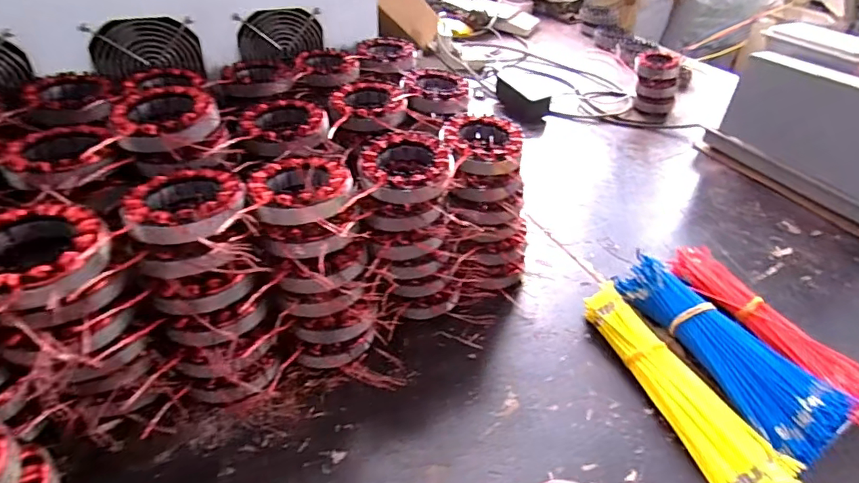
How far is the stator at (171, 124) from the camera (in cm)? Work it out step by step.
Endpoints: (114, 134), (216, 102)
True span ≈ 10.1 cm
Apparent span = √((216 - 114)² + (134 - 102)²) = 107 px
Focal length ≈ 500 px
Depth = focal length × true span / apparent span = 500 × 10.1 / 107 = 47.2 cm
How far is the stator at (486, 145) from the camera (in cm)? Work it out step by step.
Endpoints: (441, 139), (523, 139)
True span ≈ 8.7 cm
Apparent span = 523 - 441 = 82 px
Depth = focal length × true span / apparent span = 500 × 8.7 / 82 = 53.0 cm
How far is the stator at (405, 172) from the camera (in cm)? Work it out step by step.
Endpoints: (357, 168), (451, 168)
True span ≈ 9.2 cm
Apparent span = 451 - 357 = 94 px
Depth = focal length × true span / apparent span = 500 × 9.2 / 94 = 48.9 cm
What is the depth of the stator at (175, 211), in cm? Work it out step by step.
Endpoints: (120, 214), (245, 196)
True span ≈ 10.4 cm
Apparent span = √((245 - 120)² + (214 - 196)²) = 126 px
Depth = focal length × true span / apparent span = 500 × 10.4 / 126 = 41.3 cm
